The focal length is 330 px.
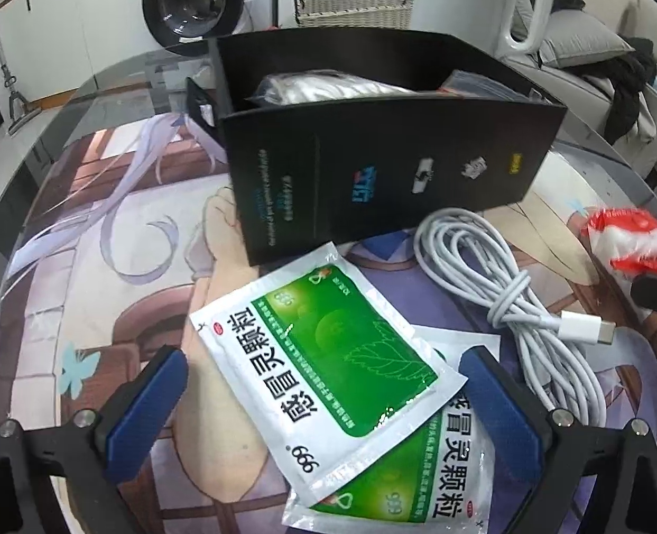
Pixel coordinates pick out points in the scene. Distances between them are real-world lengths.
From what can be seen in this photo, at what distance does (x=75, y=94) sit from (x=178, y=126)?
0.279m

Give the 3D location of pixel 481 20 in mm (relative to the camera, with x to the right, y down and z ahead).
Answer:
(196, -308, 287)

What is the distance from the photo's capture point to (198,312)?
0.127m

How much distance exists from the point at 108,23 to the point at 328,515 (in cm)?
179.4

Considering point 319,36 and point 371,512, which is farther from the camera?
point 319,36

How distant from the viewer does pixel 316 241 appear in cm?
14.5

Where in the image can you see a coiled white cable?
[501, 294]

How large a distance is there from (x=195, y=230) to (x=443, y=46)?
0.702 ft

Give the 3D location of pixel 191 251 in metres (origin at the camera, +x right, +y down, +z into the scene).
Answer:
(-0.066, -0.007, 0.146)

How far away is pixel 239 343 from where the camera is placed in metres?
0.117

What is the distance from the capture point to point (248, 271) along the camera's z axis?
0.465 ft

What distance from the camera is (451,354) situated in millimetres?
119

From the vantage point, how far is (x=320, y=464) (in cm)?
9.1

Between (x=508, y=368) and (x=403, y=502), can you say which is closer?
(x=403, y=502)

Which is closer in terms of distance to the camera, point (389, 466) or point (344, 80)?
point (389, 466)

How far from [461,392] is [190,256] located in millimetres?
132

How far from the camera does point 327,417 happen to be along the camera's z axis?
0.100 m

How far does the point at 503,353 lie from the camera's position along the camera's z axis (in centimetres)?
12.2
